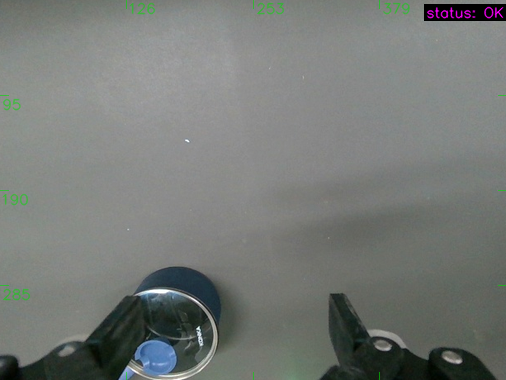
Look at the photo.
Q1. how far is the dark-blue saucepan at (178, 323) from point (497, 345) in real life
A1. 60.3 cm

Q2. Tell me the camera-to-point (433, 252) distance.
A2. 56.0 cm

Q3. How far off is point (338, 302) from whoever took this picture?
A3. 13.8 cm

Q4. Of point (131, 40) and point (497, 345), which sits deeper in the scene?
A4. point (497, 345)

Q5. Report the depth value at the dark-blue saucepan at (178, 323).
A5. 51.2 cm

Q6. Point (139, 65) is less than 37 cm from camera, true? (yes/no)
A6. no

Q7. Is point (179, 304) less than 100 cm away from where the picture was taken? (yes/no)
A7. yes

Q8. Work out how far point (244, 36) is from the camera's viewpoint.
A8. 48.3 cm

